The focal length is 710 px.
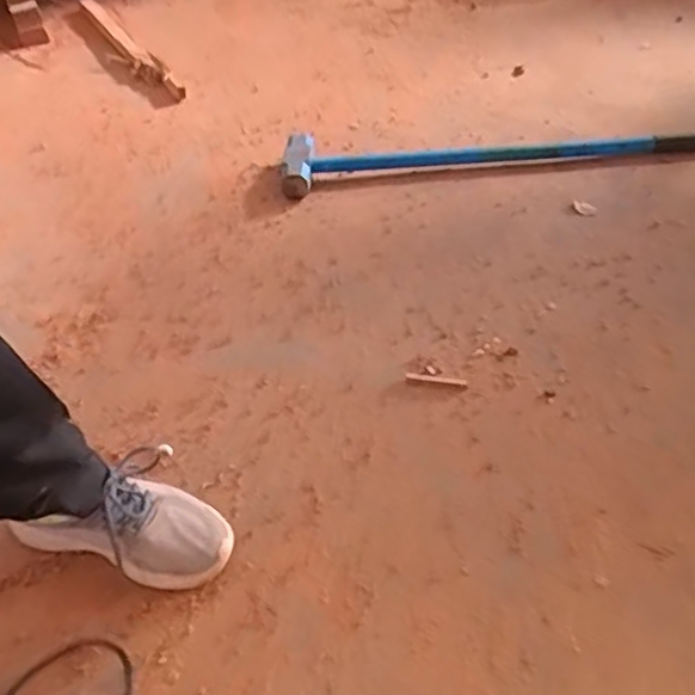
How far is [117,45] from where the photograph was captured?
183.1 cm

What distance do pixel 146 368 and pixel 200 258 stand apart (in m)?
0.268

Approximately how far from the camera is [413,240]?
4.068 feet

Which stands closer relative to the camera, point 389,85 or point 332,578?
point 332,578

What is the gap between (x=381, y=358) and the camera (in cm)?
104.7

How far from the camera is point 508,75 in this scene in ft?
5.172

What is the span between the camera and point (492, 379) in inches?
39.48

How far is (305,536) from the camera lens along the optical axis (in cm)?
85.7

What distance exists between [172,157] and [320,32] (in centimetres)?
64.9

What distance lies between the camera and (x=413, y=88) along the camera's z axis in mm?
1622

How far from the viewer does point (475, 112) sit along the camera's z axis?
151.0 centimetres

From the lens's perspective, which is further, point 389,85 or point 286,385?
point 389,85

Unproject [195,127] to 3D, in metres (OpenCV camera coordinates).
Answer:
(-0.336, -0.490, 1.553)

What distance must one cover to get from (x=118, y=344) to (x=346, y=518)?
0.479m

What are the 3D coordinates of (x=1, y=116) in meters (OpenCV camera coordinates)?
(-0.829, -0.559, 1.709)

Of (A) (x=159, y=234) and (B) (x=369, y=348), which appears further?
(A) (x=159, y=234)

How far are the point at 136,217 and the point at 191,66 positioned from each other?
0.713 meters

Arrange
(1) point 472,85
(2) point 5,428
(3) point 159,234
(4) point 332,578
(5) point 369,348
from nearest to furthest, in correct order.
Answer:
(2) point 5,428, (4) point 332,578, (5) point 369,348, (3) point 159,234, (1) point 472,85

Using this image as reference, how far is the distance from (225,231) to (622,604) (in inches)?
35.04

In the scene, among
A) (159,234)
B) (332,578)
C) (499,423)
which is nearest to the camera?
(332,578)

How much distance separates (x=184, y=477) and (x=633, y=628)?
1.814 ft

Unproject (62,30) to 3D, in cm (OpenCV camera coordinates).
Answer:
(-81.3, -91.0, 200.8)

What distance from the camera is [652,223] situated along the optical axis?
1.220 metres
